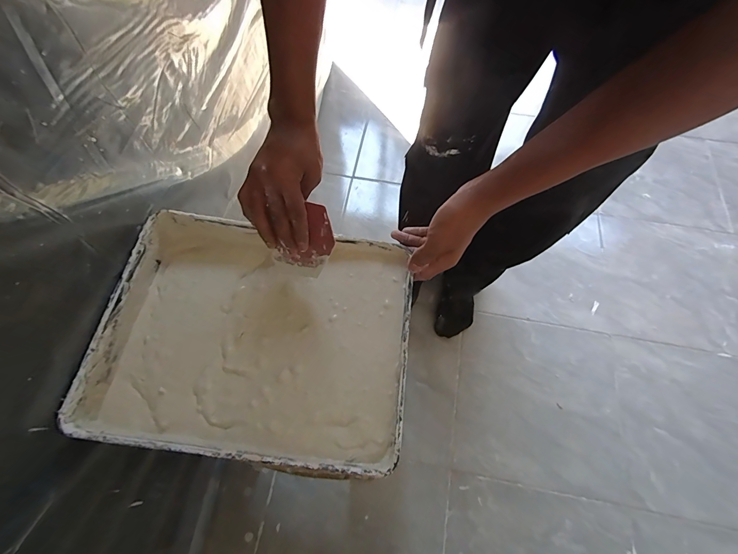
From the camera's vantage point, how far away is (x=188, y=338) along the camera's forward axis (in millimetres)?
430

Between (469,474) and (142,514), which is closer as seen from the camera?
(142,514)

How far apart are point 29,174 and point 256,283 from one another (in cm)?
23.8

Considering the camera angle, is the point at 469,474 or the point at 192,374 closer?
the point at 192,374

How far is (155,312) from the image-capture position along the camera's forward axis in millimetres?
447

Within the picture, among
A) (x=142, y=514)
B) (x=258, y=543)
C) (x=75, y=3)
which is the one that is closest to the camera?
(x=75, y=3)

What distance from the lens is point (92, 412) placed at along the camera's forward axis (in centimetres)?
38.8

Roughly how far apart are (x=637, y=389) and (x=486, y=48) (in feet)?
2.884

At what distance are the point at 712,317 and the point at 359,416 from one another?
3.548 feet

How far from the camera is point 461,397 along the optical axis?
85.6cm

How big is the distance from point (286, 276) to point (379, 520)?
61.8cm

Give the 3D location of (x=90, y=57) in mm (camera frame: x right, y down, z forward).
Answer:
(-273, -215, 337)

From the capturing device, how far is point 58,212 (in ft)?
1.032

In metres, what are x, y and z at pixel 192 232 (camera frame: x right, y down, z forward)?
(-0.254, -0.064, 0.496)

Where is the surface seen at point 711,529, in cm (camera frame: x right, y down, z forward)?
(75.4, 55.6, 75.6)

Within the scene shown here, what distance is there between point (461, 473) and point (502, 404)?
18.9cm

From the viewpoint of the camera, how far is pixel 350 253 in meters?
0.463

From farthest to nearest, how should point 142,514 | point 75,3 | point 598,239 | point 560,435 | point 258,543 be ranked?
point 598,239 > point 560,435 > point 258,543 > point 142,514 > point 75,3

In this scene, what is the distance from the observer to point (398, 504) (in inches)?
30.04

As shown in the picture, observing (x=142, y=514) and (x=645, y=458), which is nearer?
(x=142, y=514)

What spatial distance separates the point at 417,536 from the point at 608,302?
2.553ft

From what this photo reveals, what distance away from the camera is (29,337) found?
31.5 cm

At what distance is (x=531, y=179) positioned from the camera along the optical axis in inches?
13.21
